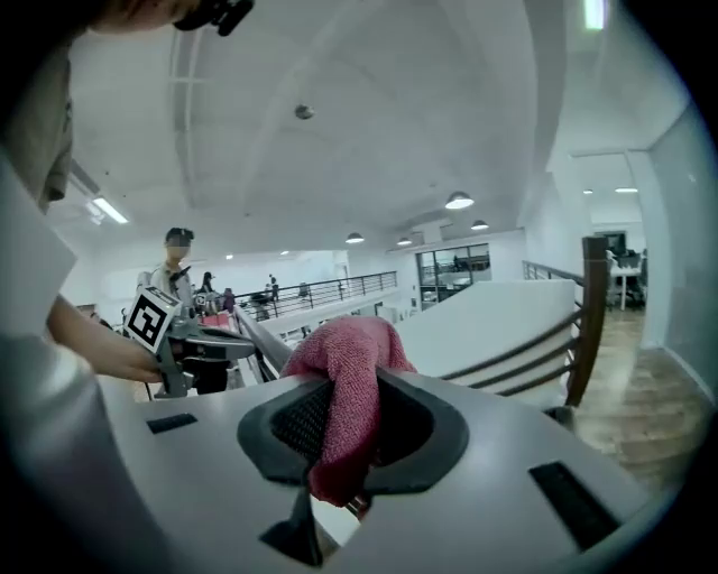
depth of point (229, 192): 3.69 m
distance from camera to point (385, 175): 4.30 m
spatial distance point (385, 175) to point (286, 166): 2.64 m
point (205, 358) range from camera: 0.20 m
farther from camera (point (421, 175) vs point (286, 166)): point (421, 175)
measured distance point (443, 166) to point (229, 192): 5.83 m
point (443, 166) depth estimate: 3.77 m
